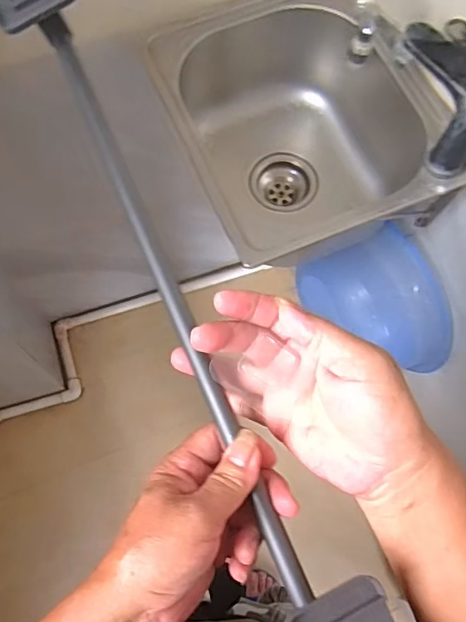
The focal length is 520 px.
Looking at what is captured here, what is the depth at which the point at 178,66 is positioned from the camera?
74.3cm

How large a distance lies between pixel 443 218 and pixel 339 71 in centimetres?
27.7

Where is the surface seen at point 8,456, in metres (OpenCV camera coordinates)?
(-0.610, 0.395, 1.355)

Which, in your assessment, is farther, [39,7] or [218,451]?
[39,7]

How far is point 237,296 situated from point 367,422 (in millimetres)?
106

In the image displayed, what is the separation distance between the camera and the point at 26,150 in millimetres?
1022

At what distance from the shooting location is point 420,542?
0.982 ft

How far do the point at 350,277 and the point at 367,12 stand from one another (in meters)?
0.395

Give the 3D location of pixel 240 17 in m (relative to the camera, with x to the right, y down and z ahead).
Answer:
(0.008, -0.395, 0.762)

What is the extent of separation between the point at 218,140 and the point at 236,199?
10.3 centimetres

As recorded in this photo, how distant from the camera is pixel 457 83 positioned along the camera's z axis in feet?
1.976

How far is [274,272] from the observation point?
5.037 ft

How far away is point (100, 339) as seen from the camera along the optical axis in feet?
4.869

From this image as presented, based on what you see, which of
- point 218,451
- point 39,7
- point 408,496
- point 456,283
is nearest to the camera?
point 408,496

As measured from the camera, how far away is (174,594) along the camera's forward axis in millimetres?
269

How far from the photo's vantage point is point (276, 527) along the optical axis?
1.031ft

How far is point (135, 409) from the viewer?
1.520 metres

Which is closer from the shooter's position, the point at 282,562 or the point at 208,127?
the point at 282,562

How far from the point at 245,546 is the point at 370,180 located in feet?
2.231

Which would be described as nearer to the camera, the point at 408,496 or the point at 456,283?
the point at 408,496

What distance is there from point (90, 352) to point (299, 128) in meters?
0.864

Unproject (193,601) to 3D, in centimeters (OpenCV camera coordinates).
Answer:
(-2.3, 17.4, 29.5)

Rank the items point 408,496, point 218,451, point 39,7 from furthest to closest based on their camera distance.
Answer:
point 39,7 → point 218,451 → point 408,496
